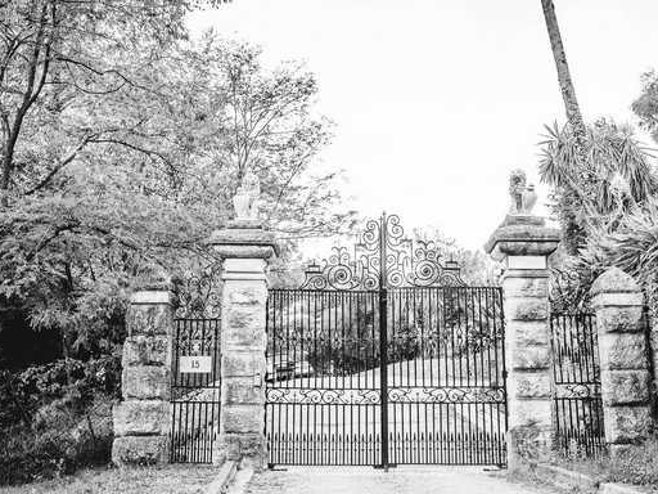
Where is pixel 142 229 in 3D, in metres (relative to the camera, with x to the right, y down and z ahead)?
(-2.75, -0.26, 10.05)

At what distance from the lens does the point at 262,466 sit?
29.1ft

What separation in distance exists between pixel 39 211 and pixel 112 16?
3264 mm

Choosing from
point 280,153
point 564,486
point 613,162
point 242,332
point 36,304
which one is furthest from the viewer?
point 280,153

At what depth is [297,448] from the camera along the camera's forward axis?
919cm

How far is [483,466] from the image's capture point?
920cm

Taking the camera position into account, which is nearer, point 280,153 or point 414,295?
point 414,295

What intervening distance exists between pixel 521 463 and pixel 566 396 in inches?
43.0

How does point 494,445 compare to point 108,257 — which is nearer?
point 494,445

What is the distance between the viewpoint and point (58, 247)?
32.6 feet

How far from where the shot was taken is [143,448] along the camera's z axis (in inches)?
343

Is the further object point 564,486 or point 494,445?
point 494,445

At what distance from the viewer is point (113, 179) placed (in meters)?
10.7

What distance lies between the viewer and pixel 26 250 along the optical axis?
9.76 meters

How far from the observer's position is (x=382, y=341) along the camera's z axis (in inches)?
355

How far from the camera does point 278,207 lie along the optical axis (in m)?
20.0

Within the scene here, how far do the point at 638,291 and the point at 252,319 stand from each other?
5016mm

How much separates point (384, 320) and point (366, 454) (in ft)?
5.96

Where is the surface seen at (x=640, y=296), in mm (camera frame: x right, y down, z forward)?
(4001, 635, 8797)

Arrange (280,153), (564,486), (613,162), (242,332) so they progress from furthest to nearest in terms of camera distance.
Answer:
(280,153)
(613,162)
(242,332)
(564,486)

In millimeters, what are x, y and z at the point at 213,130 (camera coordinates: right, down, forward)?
(-2081, -2103, 12359)

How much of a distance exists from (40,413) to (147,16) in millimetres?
6679

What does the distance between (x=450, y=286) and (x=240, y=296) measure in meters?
2.80
